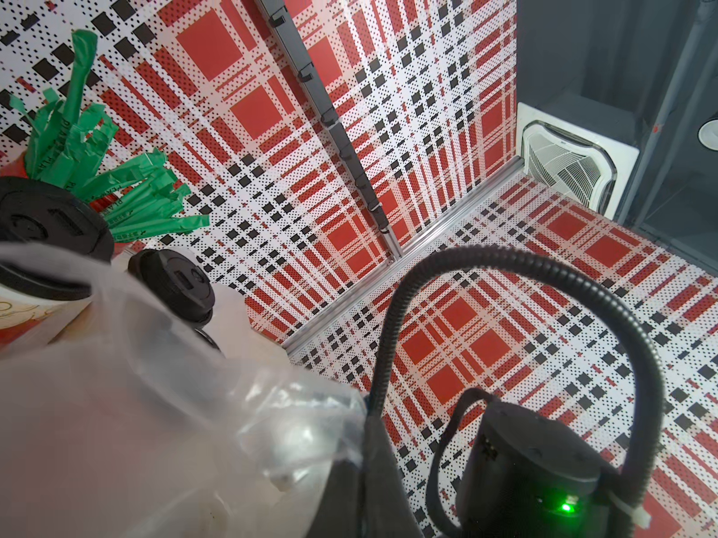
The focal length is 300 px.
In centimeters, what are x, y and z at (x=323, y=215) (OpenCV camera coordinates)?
(-8.9, -12.7, 77.4)

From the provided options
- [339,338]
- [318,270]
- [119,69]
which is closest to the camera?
[119,69]

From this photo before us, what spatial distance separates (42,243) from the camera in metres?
0.179

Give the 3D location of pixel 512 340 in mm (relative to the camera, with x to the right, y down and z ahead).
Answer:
(375, 163, 740)

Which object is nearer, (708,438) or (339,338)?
(708,438)

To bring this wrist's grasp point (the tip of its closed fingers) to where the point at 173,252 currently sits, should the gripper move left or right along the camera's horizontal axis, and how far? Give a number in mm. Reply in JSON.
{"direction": "left", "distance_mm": 187}

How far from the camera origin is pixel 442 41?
638mm

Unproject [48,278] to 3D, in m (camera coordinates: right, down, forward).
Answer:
(-0.185, 0.005, 0.181)

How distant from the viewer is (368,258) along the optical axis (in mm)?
937

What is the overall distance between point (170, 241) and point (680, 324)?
1.086 meters

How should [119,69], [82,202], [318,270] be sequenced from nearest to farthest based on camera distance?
[82,202] < [119,69] < [318,270]

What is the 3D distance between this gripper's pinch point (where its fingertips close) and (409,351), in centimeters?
76.4

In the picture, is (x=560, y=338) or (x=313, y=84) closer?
(x=313, y=84)

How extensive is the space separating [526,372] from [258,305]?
27.36 inches

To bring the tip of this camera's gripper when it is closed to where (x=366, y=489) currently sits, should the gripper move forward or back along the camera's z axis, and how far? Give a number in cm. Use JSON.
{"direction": "back", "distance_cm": 2.7}

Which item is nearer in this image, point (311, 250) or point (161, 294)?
point (161, 294)

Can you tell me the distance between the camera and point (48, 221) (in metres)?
0.193

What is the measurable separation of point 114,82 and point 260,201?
0.294 metres

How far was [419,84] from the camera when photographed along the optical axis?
674 millimetres

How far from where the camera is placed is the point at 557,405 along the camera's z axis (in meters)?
0.640

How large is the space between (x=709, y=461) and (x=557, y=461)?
67.1 centimetres

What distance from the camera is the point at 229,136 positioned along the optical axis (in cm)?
57.3

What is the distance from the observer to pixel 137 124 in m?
0.503

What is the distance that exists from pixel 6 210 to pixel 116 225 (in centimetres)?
15.9

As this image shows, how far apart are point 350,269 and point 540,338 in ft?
1.722

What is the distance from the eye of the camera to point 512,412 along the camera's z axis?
0.180 metres

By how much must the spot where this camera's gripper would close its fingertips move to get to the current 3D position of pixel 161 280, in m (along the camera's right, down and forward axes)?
(-0.174, -0.040, 0.170)
